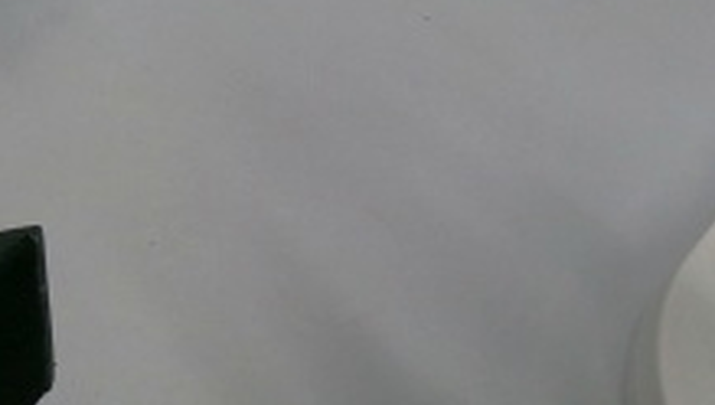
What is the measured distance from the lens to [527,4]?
260 mm

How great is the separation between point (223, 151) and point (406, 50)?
0.075m

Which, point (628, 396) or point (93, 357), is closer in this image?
point (628, 396)

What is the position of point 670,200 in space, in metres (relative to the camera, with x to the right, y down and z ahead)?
(0.093, -0.001, 0.217)

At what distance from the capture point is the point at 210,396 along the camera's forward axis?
0.656 ft

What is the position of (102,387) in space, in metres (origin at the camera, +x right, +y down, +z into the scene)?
(-0.075, 0.054, 0.204)

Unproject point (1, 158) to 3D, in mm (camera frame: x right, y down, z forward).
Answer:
(-129, -16, 249)

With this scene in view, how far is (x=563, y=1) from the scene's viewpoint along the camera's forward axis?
0.852 feet

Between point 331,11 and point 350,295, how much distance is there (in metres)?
0.115

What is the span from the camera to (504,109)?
239 millimetres

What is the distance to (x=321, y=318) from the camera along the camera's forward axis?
20.9cm

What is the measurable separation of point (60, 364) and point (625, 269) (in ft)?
0.552

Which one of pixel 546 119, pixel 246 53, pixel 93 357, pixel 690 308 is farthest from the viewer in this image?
pixel 246 53

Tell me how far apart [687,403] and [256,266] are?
122mm

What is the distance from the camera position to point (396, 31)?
0.260 m

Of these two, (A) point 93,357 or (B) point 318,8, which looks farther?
(B) point 318,8

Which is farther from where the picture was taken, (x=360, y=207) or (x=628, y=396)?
(x=360, y=207)

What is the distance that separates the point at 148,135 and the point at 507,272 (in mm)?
131

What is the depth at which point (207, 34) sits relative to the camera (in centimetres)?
26.8

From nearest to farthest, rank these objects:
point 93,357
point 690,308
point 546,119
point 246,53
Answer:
point 690,308 < point 93,357 < point 546,119 < point 246,53

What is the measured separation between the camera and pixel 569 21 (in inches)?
10.03

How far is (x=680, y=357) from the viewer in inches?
6.49
